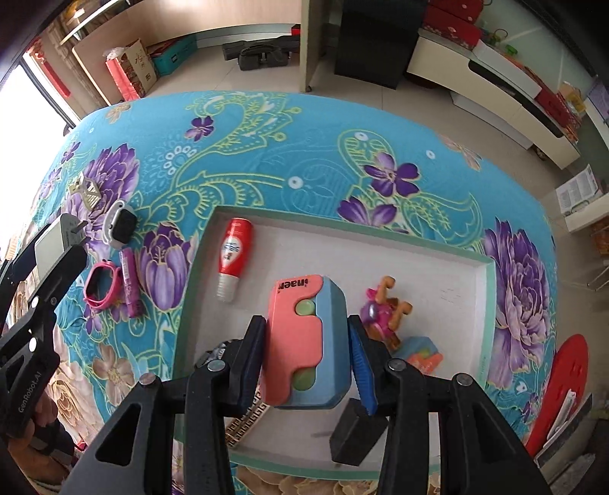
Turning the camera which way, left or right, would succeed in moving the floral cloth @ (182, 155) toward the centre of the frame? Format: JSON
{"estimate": "left"}
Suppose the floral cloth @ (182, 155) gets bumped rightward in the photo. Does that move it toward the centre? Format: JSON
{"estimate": "yes"}
